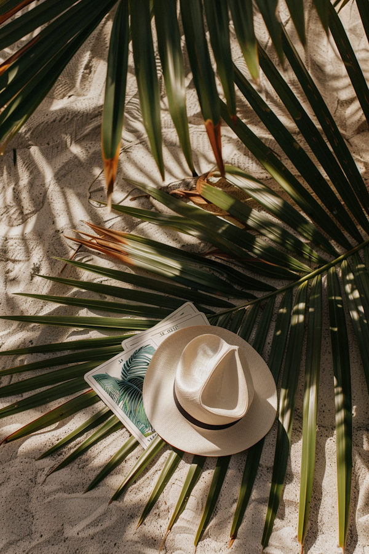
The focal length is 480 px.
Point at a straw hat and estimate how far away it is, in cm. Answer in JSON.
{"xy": [208, 391], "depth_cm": 101.3}
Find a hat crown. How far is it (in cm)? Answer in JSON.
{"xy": [213, 381], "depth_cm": 101.2}
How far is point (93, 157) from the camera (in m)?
1.603
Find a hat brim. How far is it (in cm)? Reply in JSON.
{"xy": [189, 431], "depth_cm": 109.5}
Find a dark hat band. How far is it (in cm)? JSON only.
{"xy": [197, 420], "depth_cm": 104.1}
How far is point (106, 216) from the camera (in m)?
1.491
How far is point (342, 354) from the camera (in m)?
1.090
